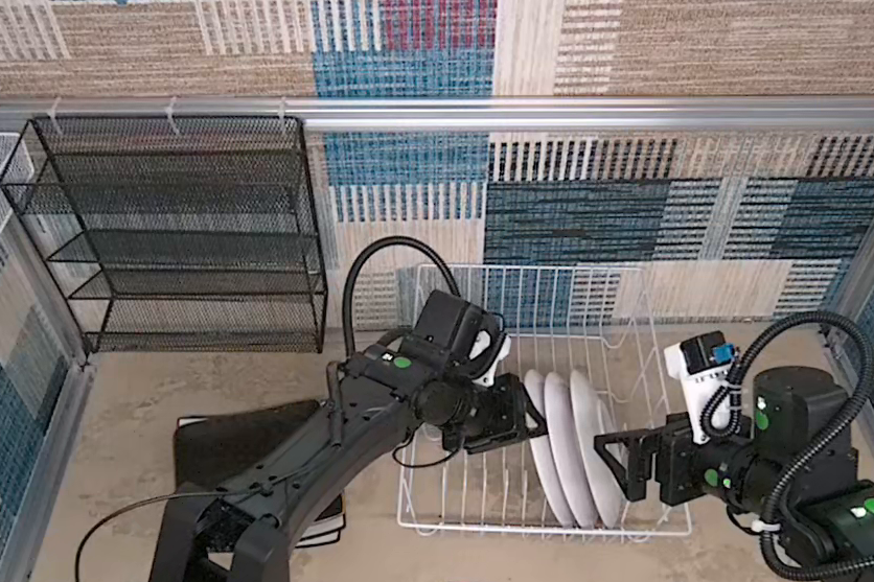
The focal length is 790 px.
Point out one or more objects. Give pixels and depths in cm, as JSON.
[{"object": "black mesh shelf rack", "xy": [159, 232], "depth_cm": 111.2}]
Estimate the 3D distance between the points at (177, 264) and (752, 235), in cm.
83.5
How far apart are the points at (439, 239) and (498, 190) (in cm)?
11.5
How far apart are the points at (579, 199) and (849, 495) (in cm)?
63.3
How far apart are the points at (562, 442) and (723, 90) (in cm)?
47.8
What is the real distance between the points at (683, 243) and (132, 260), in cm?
80.0
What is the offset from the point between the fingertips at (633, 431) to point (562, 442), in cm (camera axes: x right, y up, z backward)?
-5.3, -1.6, -10.2
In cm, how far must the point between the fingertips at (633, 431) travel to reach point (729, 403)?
12.7
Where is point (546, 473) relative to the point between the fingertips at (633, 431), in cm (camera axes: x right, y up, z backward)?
-7.3, -5.0, -9.4
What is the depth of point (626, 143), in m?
1.03
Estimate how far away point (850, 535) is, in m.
0.54
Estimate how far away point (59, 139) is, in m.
0.95
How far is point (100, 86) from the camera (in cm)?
94.2
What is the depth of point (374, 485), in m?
1.05
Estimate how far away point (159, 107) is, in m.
0.94
